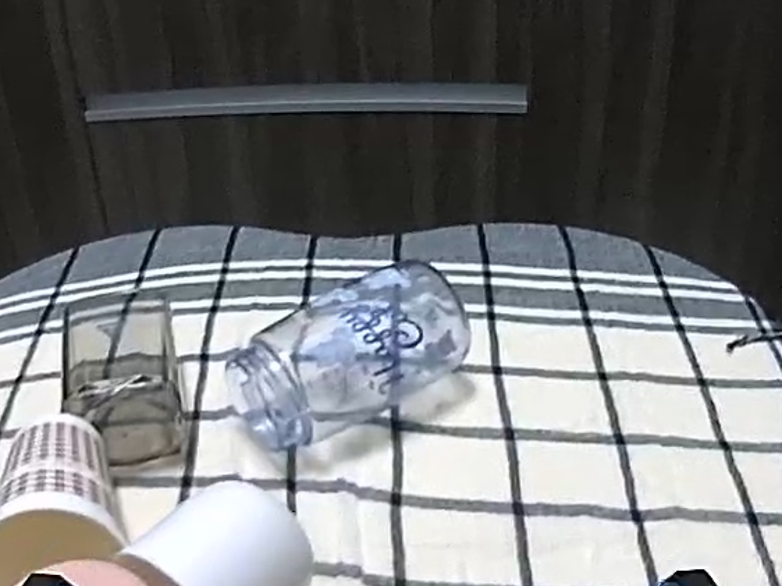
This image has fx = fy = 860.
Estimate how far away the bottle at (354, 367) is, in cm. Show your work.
True size ≈ 6.9 cm
Edges: (317, 301), (381, 415)
Apparent size = sqrt((381 - 317)^2 + (415 - 301)^2) = 131 px
Depth = focal length * true size / apparent size = 860 * 6.9 / 131 = 45.3 cm
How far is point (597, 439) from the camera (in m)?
0.46
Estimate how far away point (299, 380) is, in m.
0.43
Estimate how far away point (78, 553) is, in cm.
35.0
